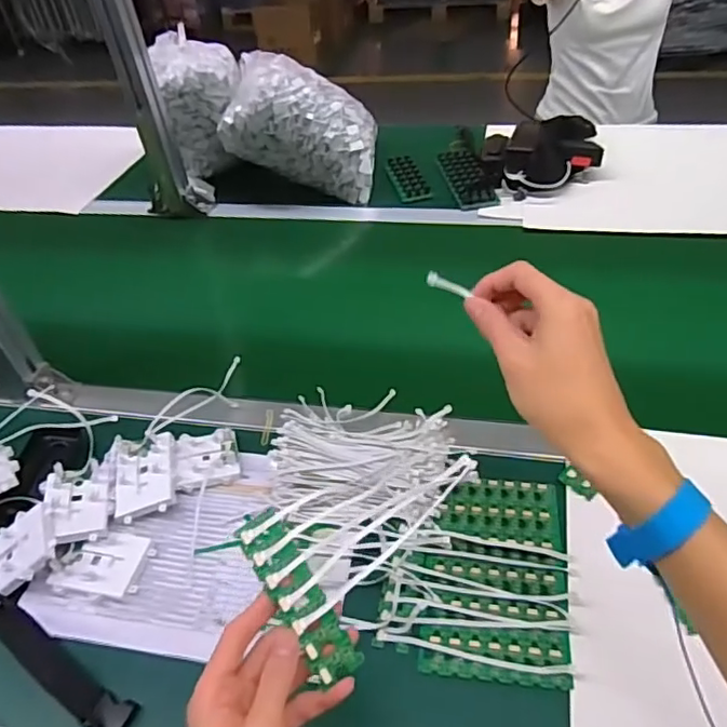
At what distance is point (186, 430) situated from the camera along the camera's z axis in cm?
68.3

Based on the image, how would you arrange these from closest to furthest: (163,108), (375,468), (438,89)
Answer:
(375,468), (163,108), (438,89)

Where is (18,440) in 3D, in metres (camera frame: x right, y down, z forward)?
(-0.372, 0.081, 0.673)

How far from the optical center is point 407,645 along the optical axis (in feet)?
1.721

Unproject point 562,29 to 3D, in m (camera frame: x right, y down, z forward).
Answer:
(0.426, -0.715, 1.251)

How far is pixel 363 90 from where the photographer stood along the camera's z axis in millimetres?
2226

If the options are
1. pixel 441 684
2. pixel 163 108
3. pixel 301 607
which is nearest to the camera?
pixel 301 607

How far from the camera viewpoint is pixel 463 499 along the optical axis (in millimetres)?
613

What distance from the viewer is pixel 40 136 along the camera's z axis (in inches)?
56.40

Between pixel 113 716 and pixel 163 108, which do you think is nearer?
pixel 113 716

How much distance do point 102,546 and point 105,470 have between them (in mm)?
81

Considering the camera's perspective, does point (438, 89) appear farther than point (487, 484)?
Yes

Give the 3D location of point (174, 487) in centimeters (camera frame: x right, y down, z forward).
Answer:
(-19.0, 12.3, 62.9)

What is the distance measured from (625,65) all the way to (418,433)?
3.642ft

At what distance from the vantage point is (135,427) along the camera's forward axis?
0.702m

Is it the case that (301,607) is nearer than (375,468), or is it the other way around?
(301,607)

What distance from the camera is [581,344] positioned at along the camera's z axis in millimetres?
366

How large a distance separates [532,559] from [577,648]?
80 millimetres

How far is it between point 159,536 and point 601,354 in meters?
0.454

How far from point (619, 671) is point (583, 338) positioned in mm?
289

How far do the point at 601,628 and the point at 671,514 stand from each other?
0.733 ft

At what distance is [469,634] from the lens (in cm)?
52.6

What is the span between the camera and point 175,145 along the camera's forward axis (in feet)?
3.348
